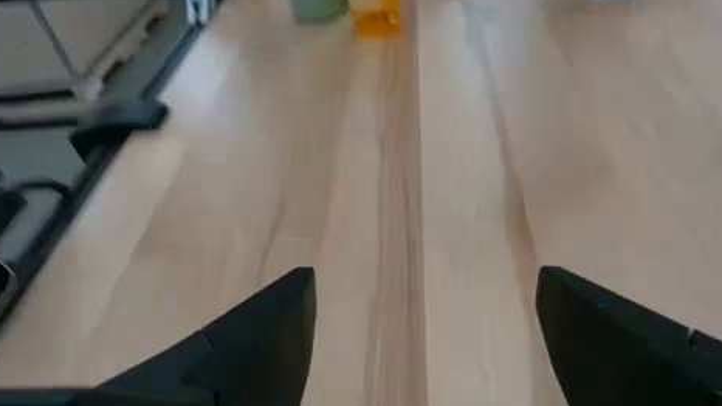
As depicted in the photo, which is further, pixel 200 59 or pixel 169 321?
pixel 200 59

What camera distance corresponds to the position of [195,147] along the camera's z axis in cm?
30.0

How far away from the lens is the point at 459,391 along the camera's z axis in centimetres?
17.1

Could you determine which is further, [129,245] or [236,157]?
[236,157]

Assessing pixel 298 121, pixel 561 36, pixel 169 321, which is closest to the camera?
pixel 169 321

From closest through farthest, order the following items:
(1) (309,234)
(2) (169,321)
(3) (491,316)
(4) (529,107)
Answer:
1. (3) (491,316)
2. (2) (169,321)
3. (1) (309,234)
4. (4) (529,107)

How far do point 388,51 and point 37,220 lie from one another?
239mm

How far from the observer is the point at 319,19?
1.348ft

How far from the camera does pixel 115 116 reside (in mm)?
324

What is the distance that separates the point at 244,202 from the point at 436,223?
0.327ft

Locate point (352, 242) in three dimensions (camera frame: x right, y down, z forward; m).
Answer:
(-0.004, 0.018, 0.228)

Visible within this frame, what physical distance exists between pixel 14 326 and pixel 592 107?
0.998 feet

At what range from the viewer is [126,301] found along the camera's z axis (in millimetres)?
222

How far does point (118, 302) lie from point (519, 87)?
0.24 meters

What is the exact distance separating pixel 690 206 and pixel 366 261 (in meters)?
0.14

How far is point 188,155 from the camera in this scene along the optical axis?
296 mm

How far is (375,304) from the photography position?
201mm

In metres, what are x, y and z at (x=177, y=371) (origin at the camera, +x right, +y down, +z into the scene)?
(-0.023, 0.021, 0.062)

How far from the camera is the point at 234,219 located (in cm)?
25.0

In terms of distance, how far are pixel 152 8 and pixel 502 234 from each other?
8.869 ft

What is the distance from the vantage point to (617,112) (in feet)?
0.88

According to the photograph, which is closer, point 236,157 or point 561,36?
point 236,157

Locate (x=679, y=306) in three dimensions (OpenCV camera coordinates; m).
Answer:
(0.118, 0.038, 0.181)
